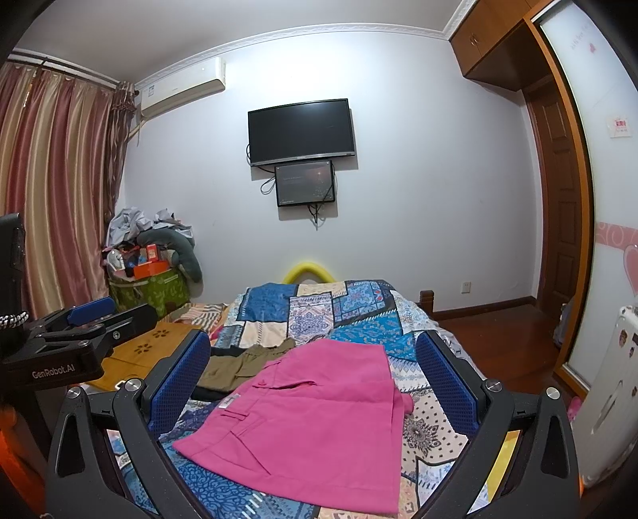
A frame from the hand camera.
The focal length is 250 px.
How much more distant from the viewpoint is the point at (323,477) than the point at (479,398)? [feet] Return JSON.
=> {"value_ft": 0.5}
How much more distant from the viewpoint is the point at (442,193) than the point at (217,388)? [feet] Return JSON.
=> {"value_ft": 3.5}
depth of the point at (118,297)
[feet] Return JSON.
=> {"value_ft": 4.8}
